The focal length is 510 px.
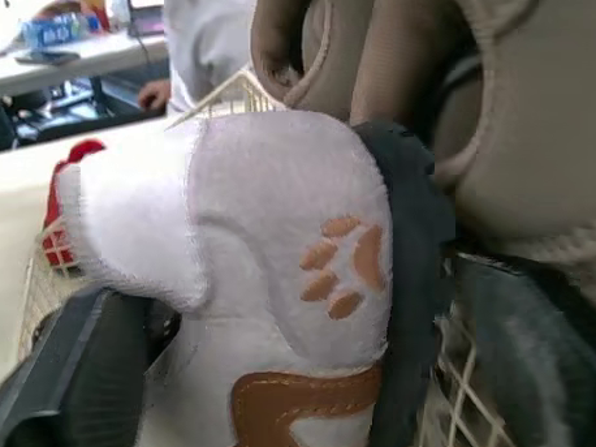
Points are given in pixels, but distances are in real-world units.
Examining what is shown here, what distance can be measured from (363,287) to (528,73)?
0.131ft

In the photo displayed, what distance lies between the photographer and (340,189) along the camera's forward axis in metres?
0.083

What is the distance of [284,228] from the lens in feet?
0.264

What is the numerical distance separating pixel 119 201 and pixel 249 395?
0.128 feet

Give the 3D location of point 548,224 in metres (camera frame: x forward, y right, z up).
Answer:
(0.084, 0.040, 0.000)

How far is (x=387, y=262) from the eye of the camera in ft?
0.287

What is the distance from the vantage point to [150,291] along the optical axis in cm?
8.0

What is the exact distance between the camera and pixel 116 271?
7.9 centimetres

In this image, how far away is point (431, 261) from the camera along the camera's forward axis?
0.089 m

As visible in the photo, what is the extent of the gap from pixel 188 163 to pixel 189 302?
2.2 centimetres

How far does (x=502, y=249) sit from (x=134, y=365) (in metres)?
0.069

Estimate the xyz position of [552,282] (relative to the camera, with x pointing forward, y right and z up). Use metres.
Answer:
(0.074, 0.036, -0.008)

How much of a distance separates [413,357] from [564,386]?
2.8 cm

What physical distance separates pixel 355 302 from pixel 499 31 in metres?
0.046

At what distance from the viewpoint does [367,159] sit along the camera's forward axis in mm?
88

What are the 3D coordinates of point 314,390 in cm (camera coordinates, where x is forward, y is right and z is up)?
(8.6, 0.3, -2.9)

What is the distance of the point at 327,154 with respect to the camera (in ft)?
0.280

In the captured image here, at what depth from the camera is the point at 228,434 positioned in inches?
3.50

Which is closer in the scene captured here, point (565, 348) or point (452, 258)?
point (565, 348)
